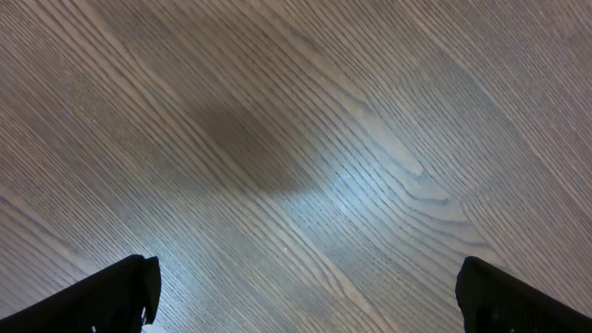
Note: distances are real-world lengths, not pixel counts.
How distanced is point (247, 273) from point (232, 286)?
0.062 ft

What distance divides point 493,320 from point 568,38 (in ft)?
1.07

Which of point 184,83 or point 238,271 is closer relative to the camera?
point 184,83

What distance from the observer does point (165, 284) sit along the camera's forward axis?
277 millimetres

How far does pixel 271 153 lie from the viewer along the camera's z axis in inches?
10.65

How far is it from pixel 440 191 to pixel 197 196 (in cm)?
22.6

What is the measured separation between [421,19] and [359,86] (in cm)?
8.1

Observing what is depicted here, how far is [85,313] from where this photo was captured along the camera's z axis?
0.234ft

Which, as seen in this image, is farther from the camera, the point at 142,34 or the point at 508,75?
the point at 508,75

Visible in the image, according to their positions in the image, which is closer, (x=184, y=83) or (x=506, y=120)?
(x=184, y=83)

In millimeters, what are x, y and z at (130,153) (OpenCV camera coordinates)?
(-147, -13, 263)

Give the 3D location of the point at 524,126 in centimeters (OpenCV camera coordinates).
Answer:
(21.5, -3.9, 28.2)

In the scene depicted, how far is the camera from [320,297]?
11.35 inches

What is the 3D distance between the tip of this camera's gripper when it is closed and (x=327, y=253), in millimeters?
197

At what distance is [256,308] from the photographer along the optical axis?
286mm

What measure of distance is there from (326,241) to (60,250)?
0.24 m

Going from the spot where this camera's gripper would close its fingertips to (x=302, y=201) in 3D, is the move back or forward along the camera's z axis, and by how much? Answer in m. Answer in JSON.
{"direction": "forward", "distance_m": 0.182}

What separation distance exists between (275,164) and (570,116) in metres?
0.28

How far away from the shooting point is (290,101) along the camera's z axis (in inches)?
10.51

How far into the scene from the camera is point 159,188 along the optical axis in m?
0.27

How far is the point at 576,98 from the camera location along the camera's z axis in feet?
0.93

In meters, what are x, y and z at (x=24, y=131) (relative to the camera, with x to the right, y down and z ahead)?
(-0.235, -0.031, 0.255)

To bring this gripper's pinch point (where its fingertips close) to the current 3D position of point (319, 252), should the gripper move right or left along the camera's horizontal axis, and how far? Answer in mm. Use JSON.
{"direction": "right", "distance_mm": 21}

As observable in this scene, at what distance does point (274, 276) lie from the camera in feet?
0.93

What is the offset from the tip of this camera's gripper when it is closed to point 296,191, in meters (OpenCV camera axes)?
(0.000, -0.011, 0.181)
